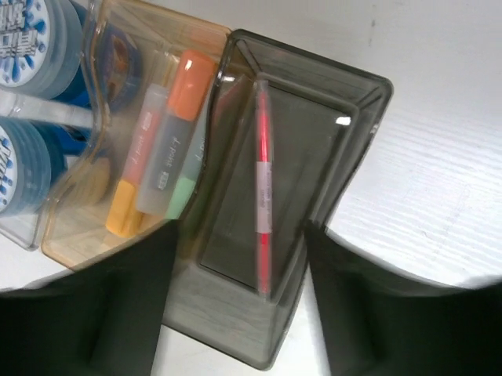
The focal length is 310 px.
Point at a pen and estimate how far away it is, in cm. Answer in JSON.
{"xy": [263, 164], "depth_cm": 20.4}
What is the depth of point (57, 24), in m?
0.162
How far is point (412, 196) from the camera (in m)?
0.193
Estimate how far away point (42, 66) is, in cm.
16.4
